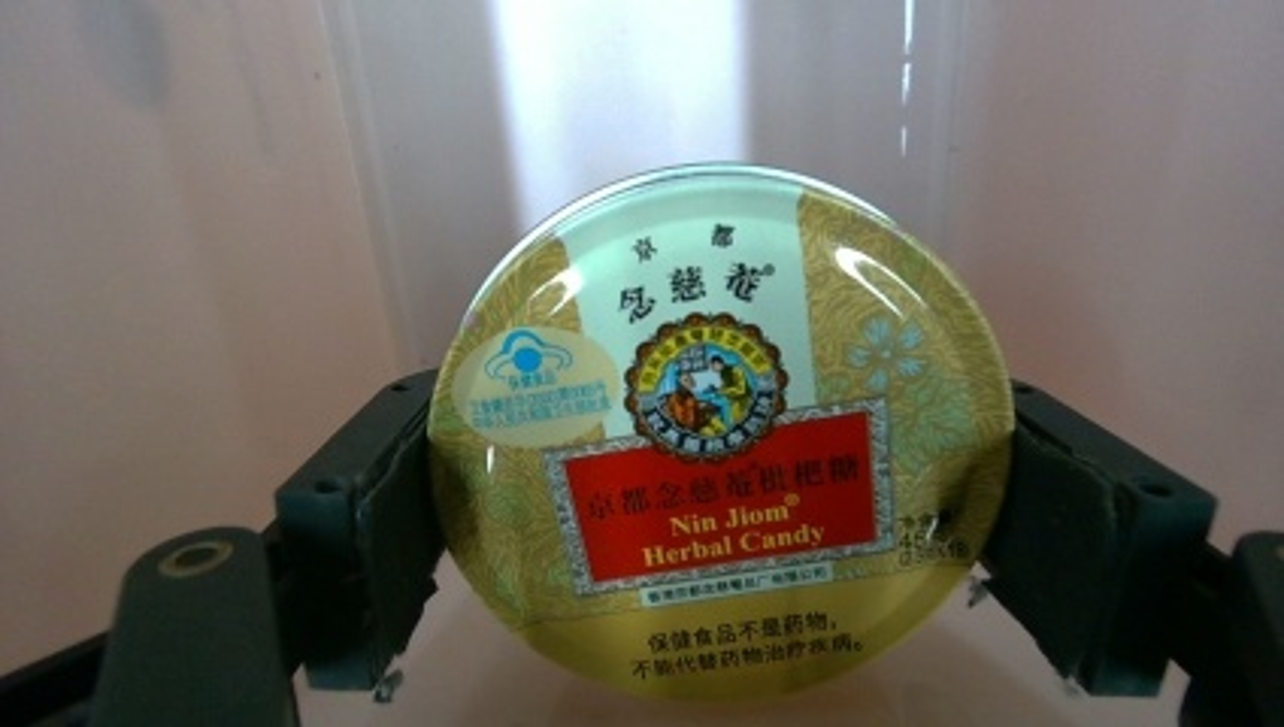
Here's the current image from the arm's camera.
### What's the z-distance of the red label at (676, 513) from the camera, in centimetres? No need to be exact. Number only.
7

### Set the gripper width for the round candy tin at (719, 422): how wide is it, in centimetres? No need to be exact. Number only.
6

